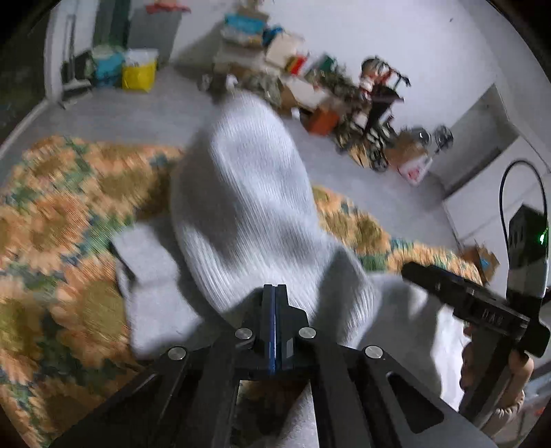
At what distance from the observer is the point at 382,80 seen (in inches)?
49.94

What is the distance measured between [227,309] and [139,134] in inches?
55.19

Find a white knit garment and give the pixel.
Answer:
(240, 206)

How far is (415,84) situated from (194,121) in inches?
94.45

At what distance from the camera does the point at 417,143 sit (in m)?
2.072

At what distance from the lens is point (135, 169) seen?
0.560 ft

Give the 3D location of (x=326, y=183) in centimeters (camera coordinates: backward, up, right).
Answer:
(-151.6, 38.8, 40.2)

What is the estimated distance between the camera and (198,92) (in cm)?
147.9

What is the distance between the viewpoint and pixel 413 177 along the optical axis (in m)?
2.422

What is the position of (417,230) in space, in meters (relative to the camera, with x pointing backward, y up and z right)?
(-1.894, 0.057, 1.547)

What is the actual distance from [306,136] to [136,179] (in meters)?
1.839

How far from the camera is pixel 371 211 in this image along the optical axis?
160.3cm

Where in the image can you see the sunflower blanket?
(69, 206)

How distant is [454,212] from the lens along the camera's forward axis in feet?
8.527

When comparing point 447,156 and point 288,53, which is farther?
point 447,156

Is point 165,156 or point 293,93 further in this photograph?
point 293,93

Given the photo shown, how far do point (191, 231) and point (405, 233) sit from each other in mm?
2066

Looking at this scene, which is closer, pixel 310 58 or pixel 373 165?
pixel 310 58

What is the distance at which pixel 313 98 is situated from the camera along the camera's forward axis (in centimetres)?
172.6
